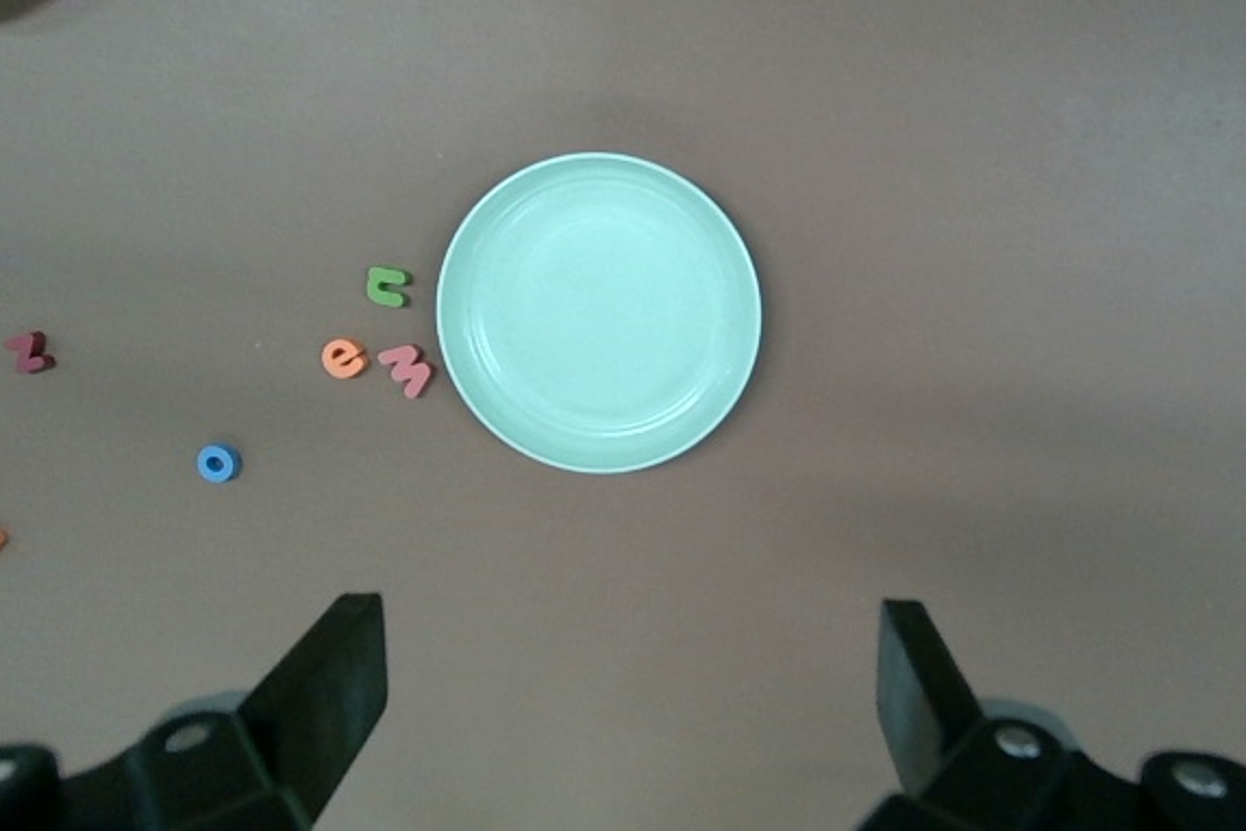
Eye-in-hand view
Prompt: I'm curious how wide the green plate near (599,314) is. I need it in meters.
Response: 0.200 meters wide.

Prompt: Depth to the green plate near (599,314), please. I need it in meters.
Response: It's 0.533 meters away.

